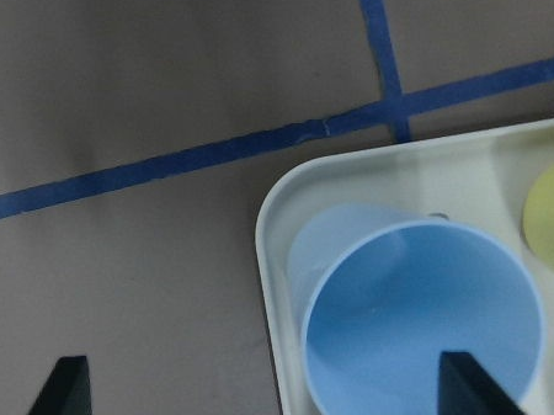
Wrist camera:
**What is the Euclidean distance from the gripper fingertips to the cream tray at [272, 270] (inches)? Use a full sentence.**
The Euclidean distance from the gripper fingertips to the cream tray at [272, 270] is 3.5 inches.

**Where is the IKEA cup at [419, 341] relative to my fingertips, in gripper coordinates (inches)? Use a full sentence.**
It's 2.9 inches to the right, 1.1 inches down and 3.1 inches forward in the gripper's frame.

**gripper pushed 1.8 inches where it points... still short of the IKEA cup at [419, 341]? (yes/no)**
Yes

